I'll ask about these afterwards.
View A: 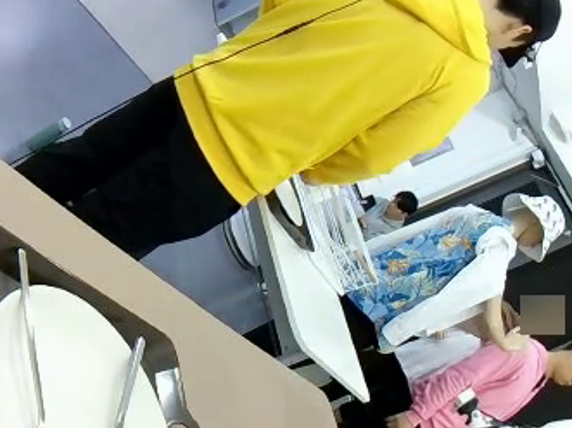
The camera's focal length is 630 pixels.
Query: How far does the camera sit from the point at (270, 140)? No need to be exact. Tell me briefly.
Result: Around 1.3 m.
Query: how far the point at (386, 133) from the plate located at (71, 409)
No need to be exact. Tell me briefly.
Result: Best guess: 0.9 m.
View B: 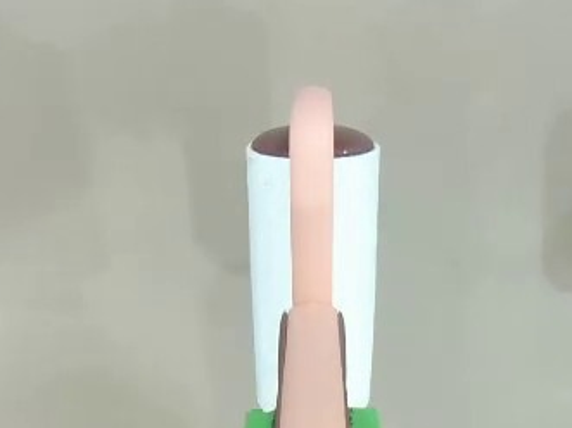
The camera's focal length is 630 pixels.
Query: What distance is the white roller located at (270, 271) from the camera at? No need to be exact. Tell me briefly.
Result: 0.2 m from the camera.
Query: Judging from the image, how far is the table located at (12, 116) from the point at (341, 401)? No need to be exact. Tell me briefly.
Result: About 0.2 m, straight-line.
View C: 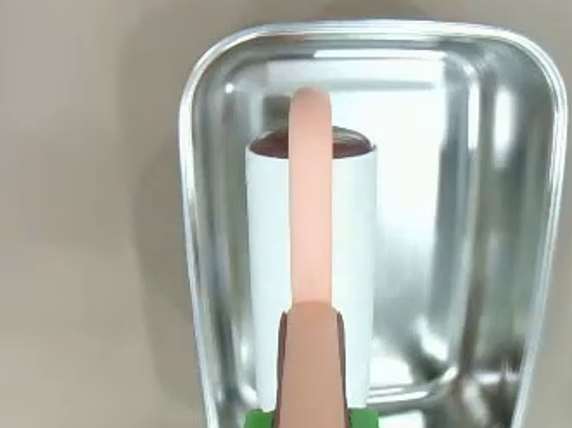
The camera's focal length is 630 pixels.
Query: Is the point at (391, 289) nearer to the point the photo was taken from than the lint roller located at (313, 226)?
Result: No.
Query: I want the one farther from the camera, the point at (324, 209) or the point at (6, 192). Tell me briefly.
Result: The point at (6, 192) is further away.
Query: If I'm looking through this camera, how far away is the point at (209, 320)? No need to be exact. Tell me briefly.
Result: Approximately 0.2 m.
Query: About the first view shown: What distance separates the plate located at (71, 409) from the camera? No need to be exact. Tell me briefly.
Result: 0.5 m or so.
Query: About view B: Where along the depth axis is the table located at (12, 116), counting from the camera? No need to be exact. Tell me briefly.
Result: Roughly 0.3 m from the viewpoint.
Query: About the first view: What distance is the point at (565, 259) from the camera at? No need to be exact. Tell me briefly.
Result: Maybe 3.8 m.
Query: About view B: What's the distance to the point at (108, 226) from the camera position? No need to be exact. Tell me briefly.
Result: Approximately 0.3 m.
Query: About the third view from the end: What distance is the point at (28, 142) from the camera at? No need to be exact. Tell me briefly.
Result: Maybe 2.2 m.
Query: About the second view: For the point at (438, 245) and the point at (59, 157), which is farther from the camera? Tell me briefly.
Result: The point at (438, 245) is the more distant one.
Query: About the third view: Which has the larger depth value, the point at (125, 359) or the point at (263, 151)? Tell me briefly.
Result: The point at (125, 359).
